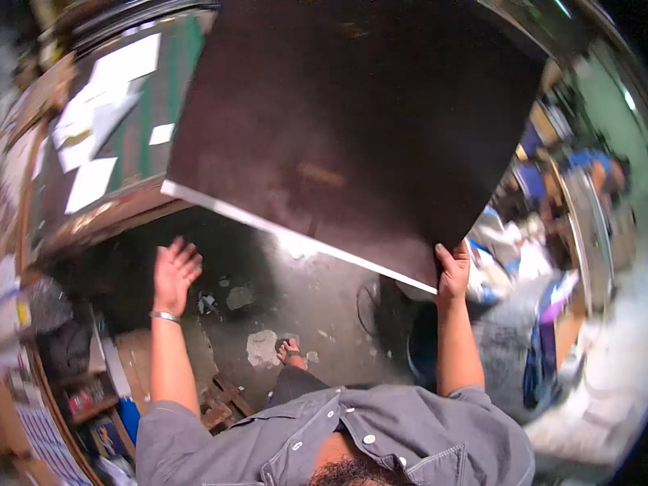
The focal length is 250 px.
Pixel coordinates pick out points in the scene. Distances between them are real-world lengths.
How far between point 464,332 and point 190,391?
50.3 centimetres

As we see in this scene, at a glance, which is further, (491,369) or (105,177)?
(491,369)

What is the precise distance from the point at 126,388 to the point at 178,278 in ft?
3.48

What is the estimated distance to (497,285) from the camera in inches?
29.86

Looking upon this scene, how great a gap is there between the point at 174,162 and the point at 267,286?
37.00 inches

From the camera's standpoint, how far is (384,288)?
1327 millimetres

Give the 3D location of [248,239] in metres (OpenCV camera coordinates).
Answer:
(-0.393, -0.020, 1.266)

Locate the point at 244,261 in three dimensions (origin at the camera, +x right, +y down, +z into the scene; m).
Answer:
(-0.407, 0.098, 1.249)

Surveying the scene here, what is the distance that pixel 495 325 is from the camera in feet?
2.37

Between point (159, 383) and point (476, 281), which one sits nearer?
point (159, 383)

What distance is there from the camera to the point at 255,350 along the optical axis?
116.2cm

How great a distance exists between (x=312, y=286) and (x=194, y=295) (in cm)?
62.8

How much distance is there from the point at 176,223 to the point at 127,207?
0.76 metres

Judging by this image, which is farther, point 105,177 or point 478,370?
point 105,177

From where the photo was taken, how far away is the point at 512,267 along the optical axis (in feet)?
2.59

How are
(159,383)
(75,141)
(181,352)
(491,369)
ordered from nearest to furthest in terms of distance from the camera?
(159,383) → (181,352) → (75,141) → (491,369)

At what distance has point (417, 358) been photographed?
122.2cm

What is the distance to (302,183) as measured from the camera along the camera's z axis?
39.8cm

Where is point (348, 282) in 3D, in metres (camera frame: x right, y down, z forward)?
(0.136, 0.214, 1.356)

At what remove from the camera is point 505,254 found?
80.9 centimetres

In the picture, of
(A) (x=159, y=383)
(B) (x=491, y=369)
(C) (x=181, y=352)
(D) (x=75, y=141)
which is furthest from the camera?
(B) (x=491, y=369)

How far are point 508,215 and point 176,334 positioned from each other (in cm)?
202.3

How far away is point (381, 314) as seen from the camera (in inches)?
51.69
